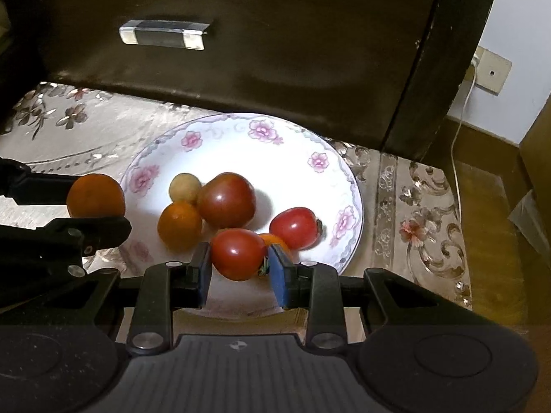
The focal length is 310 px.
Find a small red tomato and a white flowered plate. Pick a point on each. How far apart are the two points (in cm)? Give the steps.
Small red tomato: at (296, 225), depth: about 20.3 cm
White flowered plate: at (292, 167), depth: about 26.2 cm
Gap across the image: about 4.1 cm
Depth gap = 26.2 - 20.3 = 5.9 cm
Total distance = sqrt(gap across the image^2 + depth gap^2) = sqrt(4.1^2 + 5.9^2) = 7.2 cm
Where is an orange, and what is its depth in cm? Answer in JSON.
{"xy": [94, 195], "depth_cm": 15.5}
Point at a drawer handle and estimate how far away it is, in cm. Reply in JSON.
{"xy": [170, 33], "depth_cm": 24.9}
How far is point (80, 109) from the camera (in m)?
0.335
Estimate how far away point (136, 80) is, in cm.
32.8
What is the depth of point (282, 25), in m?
0.231
